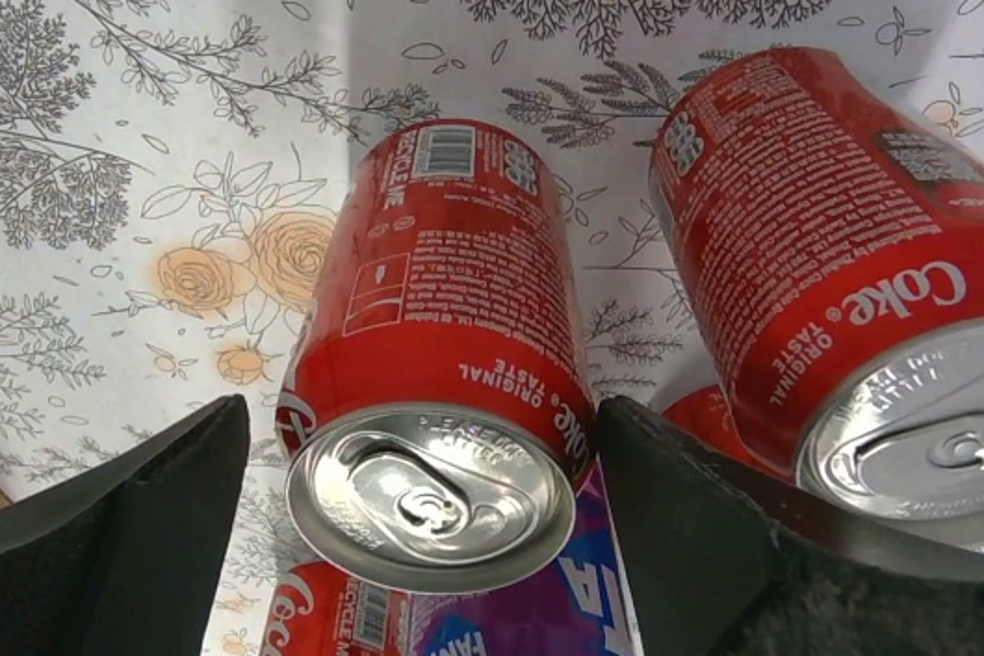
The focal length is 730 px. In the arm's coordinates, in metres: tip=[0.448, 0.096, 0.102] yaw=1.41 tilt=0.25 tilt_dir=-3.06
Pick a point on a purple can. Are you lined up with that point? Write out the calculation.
Purple can: pixel (531, 653)
Where the gripper would land: (420, 381)
Gap right in the image: about 0.028 m
Gap up in the image: about -0.079 m
Image right, in the arm's axes = (cos(yaw), sin(yaw)) = (cos(1.41), sin(1.41)) = (0.160, 0.987)
Image up, in the arm's axes = (-sin(yaw), cos(yaw)) = (-0.987, 0.160)
Move = gap right * image right + gap up * image up = 0.028 * (0.160, 0.987) + (-0.079) * (-0.987, 0.160) = (0.082, 0.015) m
New position = tip + move = (0.448, 0.096) + (0.082, 0.015) = (0.530, 0.111) m
Length of the move = sqrt(0.082^2 + 0.015^2) = 0.083 m
Lined up (within 0.02 m)? 0.083 >= 0.02, so no
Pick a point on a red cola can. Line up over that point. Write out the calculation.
Red cola can: pixel (437, 417)
Where the gripper would land: (420, 381)
Gap right in the image: about 0.005 m
Gap up in the image: about 0.013 m, after correcting for the viewing angle (in raw pixels, the point is below the landing spot)
Image right, in the arm's axes = (cos(yaw), sin(yaw)) = (cos(1.41), sin(1.41)) = (0.160, 0.987)
Image up, in the arm's axes = (-sin(yaw), cos(yaw)) = (-0.987, 0.160)
Move = gap right * image right + gap up * image up = 0.005 * (0.160, 0.987) + 0.013 * (-0.987, 0.160) = (-0.012, 0.007) m
New position = tip + move = (0.448, 0.096) + (-0.012, 0.007) = (0.436, 0.103) m
Length of the move = sqrt((-0.012)^2 + 0.007^2) = 0.014 m
Lined up already (within 0.02 m)? 0.014 < 0.02, so yes
